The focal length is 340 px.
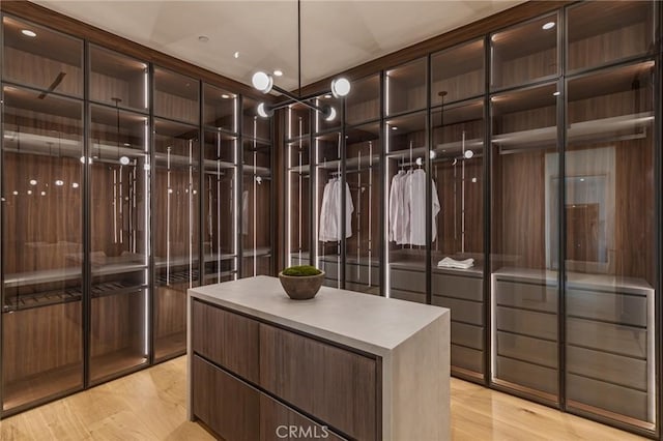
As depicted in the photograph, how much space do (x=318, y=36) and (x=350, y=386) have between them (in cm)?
296

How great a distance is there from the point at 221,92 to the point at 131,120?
44.8 inches

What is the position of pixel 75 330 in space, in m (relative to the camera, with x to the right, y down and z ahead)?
(-2.15, 0.93, 2.85)

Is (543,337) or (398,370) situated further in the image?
(543,337)

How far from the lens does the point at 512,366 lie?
2797 mm

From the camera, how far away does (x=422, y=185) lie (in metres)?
3.42

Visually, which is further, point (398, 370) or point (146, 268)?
point (146, 268)

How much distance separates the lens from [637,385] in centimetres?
228

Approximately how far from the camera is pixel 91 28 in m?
2.86

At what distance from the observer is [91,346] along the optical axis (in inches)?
115

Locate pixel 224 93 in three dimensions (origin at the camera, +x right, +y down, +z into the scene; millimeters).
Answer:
(-1273, -1506, 4027)

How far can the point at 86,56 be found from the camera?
2.86 metres

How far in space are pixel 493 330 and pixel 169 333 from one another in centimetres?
315

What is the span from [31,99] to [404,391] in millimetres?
3323

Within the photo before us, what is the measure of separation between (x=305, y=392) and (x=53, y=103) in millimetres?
2959

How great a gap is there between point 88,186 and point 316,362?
8.45 ft

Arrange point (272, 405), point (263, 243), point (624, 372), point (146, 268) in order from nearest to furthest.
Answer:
point (272, 405), point (624, 372), point (146, 268), point (263, 243)

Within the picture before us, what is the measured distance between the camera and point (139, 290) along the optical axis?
10.8 ft

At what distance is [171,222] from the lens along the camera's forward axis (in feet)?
11.6

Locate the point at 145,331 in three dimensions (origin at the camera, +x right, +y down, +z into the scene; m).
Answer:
(-1.81, 1.08, 3.30)

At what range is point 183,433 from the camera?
7.37 ft

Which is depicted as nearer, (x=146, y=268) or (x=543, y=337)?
(x=543, y=337)

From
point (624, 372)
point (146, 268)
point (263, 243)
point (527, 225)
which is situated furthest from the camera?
point (263, 243)
